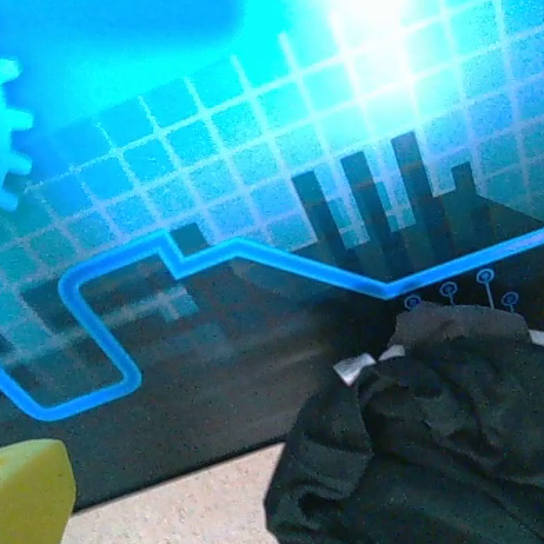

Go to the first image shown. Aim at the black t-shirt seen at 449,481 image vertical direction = Down.
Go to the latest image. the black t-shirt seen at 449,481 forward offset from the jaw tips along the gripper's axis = 19.9 centimetres.
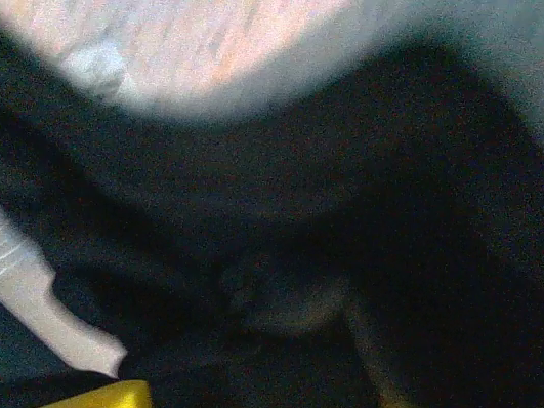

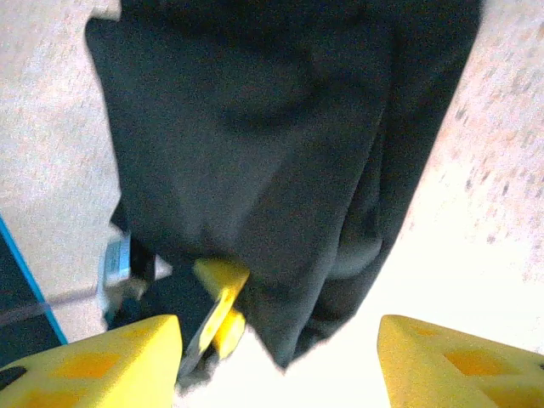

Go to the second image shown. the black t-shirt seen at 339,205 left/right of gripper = Right.
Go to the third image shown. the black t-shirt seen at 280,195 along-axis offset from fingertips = 11.2 centimetres.
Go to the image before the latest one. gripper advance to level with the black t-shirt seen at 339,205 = 1.7 centimetres.
